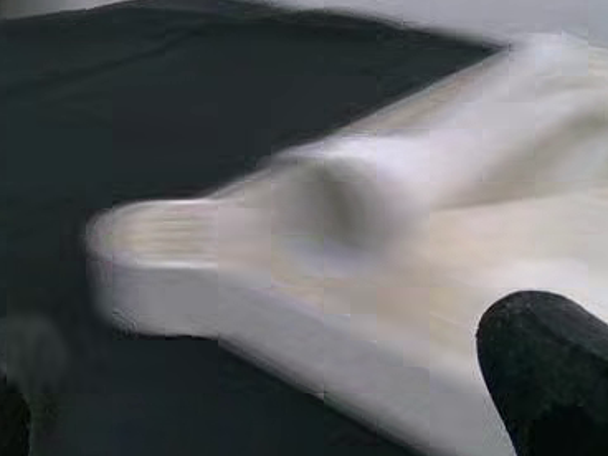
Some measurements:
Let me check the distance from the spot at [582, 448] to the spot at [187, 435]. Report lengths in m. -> 0.164 meters
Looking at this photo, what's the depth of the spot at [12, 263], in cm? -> 29.5 centimeters
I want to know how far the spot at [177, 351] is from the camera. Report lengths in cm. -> 25.4 centimeters
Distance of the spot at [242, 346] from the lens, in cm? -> 25.2 centimeters
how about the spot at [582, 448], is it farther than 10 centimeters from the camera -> no
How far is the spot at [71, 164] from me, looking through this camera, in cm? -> 39.2 centimeters
